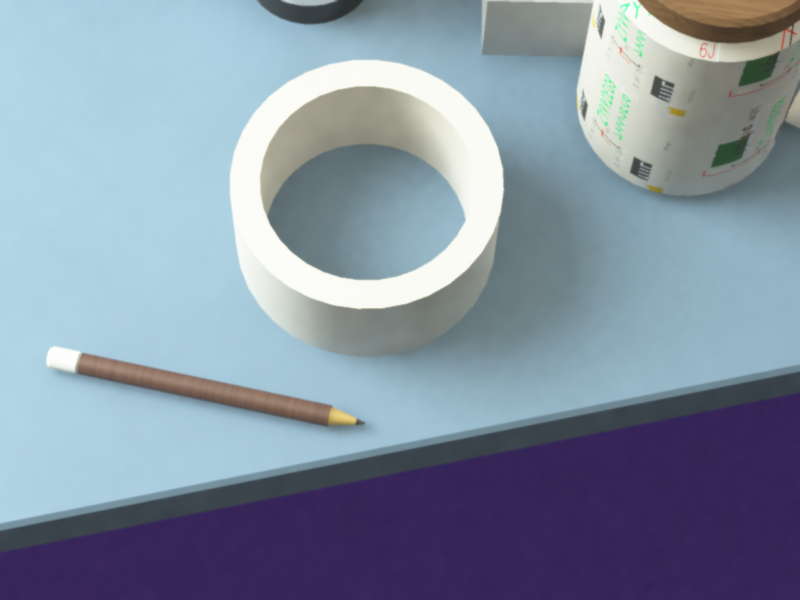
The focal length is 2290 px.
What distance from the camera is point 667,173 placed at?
84.0cm

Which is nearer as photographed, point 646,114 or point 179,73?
point 646,114

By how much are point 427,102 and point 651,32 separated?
9.8 centimetres

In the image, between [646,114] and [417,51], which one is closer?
[646,114]

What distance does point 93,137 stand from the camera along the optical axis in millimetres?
868

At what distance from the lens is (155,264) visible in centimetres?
84.9

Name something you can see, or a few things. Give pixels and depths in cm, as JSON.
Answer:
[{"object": "pen", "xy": [198, 388], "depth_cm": 82.2}]

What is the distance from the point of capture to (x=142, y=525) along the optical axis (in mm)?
1523

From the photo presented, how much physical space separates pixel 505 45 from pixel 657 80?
0.109 m

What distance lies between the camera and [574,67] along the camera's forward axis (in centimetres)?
88.2

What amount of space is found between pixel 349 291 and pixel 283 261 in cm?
2.6

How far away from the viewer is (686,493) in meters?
1.537

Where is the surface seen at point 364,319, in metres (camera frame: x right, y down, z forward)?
(-0.012, 0.007, 0.802)

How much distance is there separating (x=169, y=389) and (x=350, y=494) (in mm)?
718

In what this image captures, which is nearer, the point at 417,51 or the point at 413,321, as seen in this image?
the point at 413,321

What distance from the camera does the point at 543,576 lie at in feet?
4.967

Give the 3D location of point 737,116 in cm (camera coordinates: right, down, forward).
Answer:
(11.8, -6.4, 79.8)

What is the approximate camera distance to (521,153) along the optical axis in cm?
86.8
